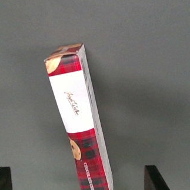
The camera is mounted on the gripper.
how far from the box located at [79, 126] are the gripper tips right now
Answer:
11.4 centimeters.
